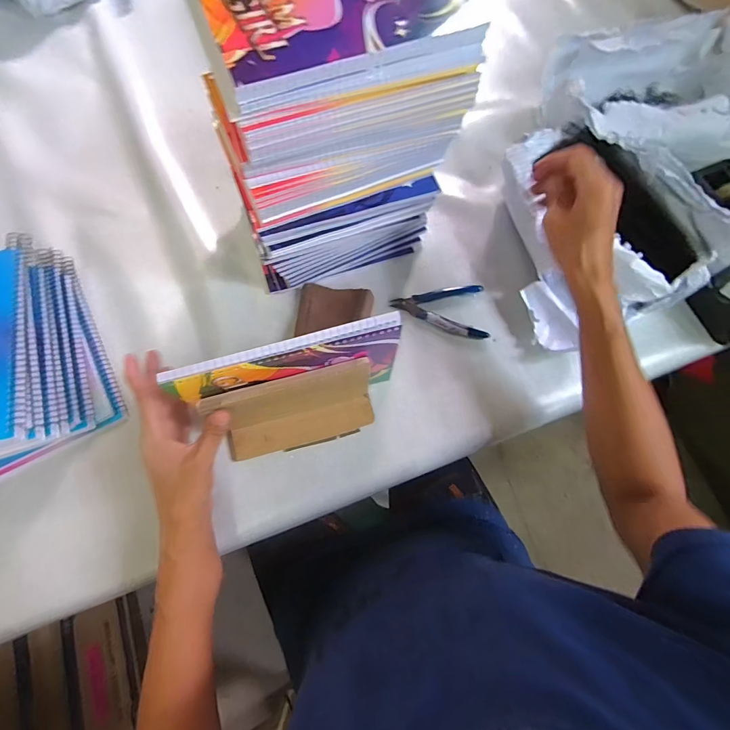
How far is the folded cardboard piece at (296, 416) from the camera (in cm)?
39.0
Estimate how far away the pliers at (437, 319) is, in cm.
48.5
